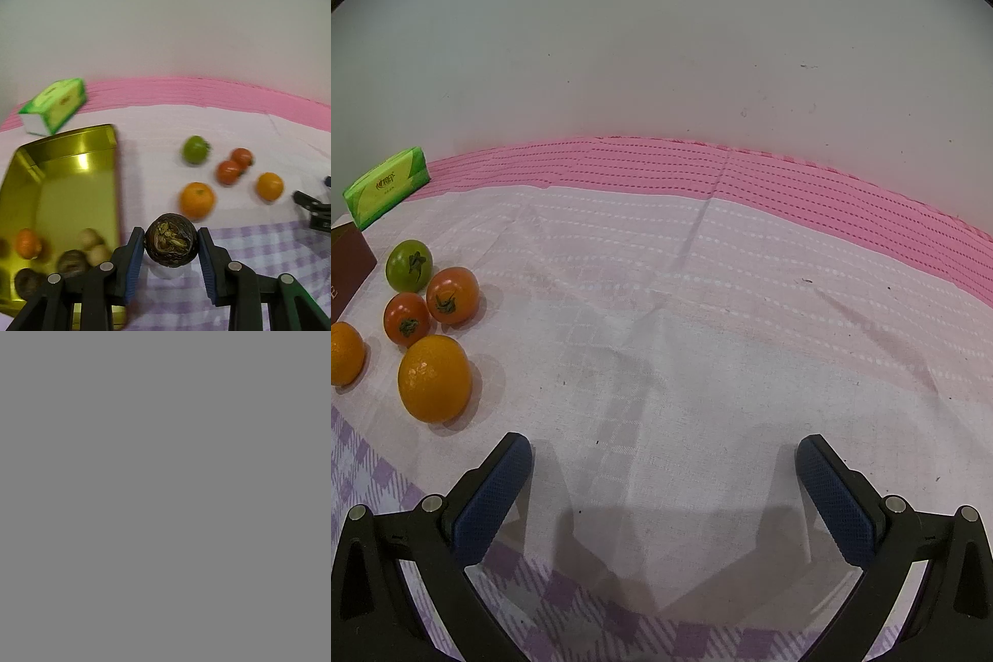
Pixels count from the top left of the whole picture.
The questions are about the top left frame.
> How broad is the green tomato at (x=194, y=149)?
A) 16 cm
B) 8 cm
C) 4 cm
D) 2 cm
C
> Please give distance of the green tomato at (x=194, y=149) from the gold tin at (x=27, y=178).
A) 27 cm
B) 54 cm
A
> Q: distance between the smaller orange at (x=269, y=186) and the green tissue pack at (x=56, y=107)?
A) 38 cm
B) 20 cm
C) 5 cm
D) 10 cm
A
